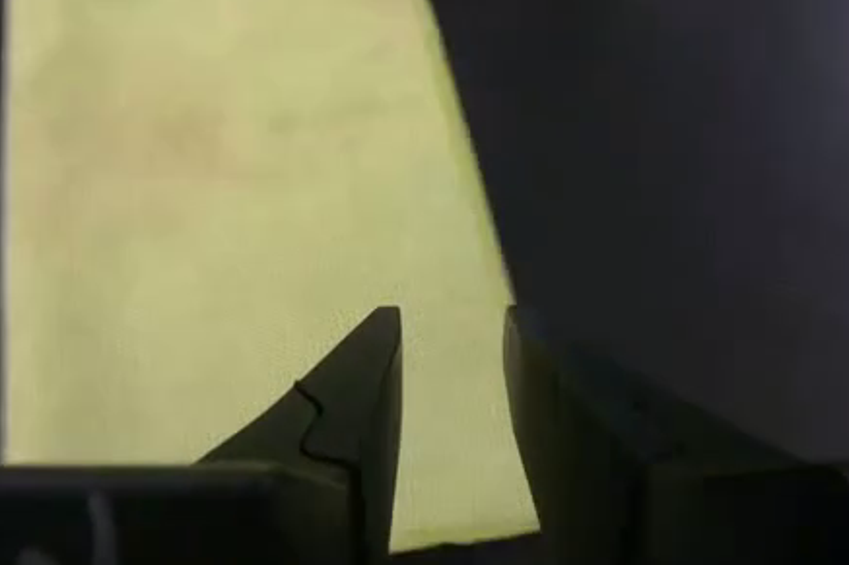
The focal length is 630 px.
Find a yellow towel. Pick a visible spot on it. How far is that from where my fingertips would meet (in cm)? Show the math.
Where the fingertips would meet: pixel (455, 339), depth ≈ 11.0 cm
Yellow towel: pixel (243, 197), depth ≈ 21.0 cm
Forward = object depth - fingertip depth = 21.0 - 11.0 = 10.0 cm
Right of the fingertips ≈ -6.1 cm
Down from the fingertips ≈ -3.0 cm
Distance = √(forward² + right² + down²) = √(10.0² + (-6.1)² + (-3.0)²) = 12.1 cm
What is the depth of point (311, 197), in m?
0.21
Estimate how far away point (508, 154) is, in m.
0.22
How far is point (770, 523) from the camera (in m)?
0.04
